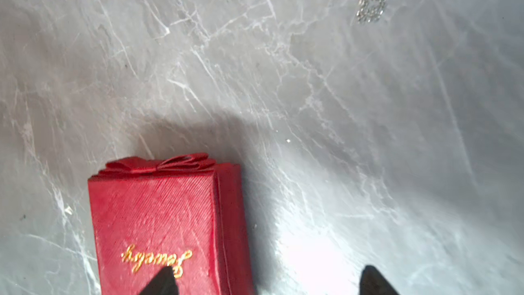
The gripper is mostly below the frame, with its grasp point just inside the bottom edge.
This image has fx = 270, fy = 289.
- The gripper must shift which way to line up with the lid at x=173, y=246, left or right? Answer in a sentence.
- To reach the lid at x=173, y=246, the hand has to go left.
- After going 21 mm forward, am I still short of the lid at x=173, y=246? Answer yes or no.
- Yes.
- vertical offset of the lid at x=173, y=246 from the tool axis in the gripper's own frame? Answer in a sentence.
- The up/down offset of the lid at x=173, y=246 from the tool axis, in the tool frame, is 26 mm down.
